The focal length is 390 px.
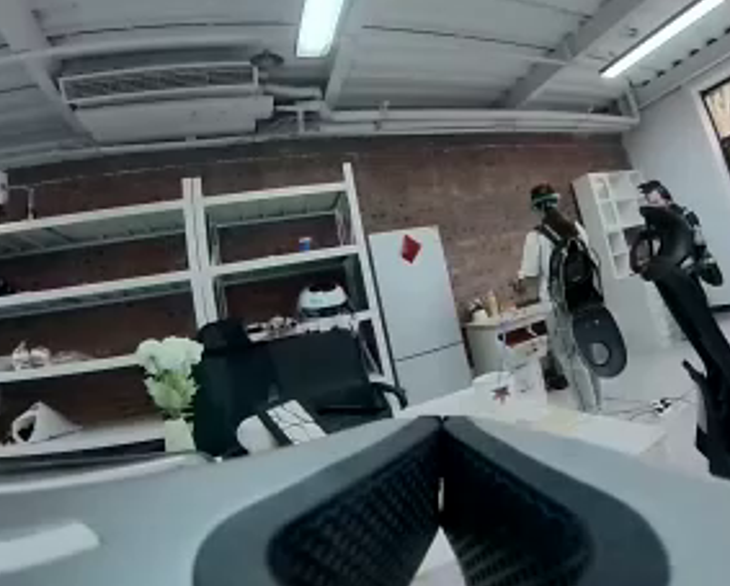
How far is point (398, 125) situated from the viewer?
299.7 centimetres

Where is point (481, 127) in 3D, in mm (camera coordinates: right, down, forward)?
(1066, -1554, 3320)

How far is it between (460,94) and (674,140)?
2.619 metres

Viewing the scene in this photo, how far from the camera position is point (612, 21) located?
2025 millimetres

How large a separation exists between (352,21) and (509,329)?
2291 mm

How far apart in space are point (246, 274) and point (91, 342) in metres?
1.222

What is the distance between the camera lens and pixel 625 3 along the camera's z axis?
186.2cm

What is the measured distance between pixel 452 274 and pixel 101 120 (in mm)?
2875

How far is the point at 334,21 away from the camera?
66.52 inches

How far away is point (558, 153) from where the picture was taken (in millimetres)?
3672

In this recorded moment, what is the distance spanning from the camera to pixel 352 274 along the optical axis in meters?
2.863

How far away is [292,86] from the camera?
2.768 meters

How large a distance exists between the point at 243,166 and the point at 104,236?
112.9 centimetres

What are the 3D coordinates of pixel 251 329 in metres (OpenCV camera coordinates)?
(-0.656, 0.214, 2.298)

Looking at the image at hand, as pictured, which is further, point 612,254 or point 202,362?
point 612,254

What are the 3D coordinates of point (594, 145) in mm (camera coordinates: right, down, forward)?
(2682, -1700, 3826)

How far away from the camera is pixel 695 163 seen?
10.314ft

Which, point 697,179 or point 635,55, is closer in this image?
point 635,55

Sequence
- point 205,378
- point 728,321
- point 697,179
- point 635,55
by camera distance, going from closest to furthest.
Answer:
1. point 205,378
2. point 635,55
3. point 728,321
4. point 697,179

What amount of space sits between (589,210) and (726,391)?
3248 millimetres

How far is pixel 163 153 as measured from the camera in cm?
280.1

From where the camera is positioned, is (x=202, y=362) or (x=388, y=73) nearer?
(x=202, y=362)

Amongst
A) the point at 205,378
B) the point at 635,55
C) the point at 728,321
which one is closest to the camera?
the point at 205,378
